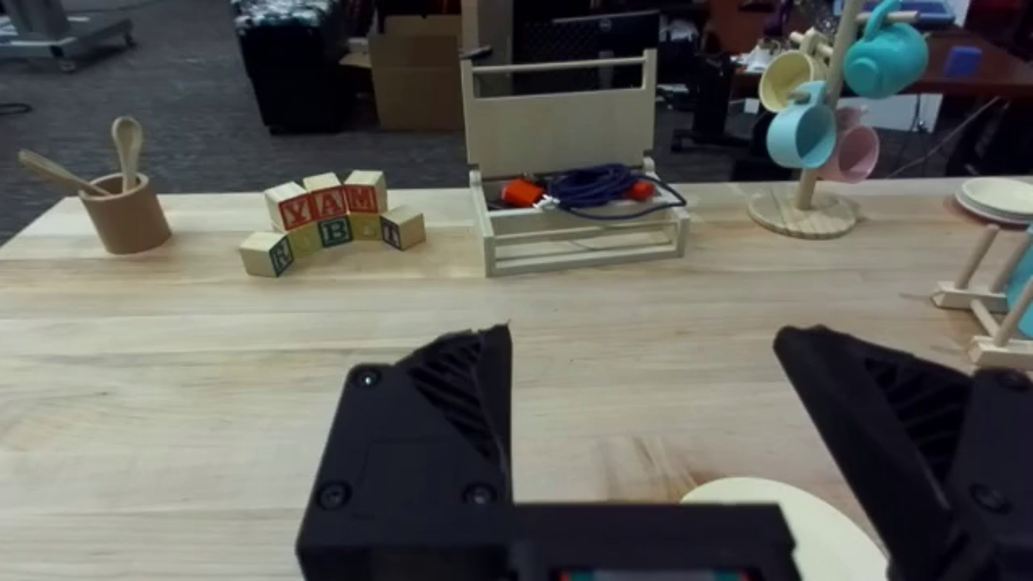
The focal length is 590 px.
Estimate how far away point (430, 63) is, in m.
2.61
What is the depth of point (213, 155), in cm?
249.8
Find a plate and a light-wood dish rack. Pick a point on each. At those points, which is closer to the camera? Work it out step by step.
Plate: pixel (836, 554), depth ≈ 30.7 cm
Light-wood dish rack: pixel (536, 134), depth ≈ 56.7 cm
Depths: 30.7 < 56.7
Closer to the camera: plate
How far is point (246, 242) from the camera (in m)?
0.52
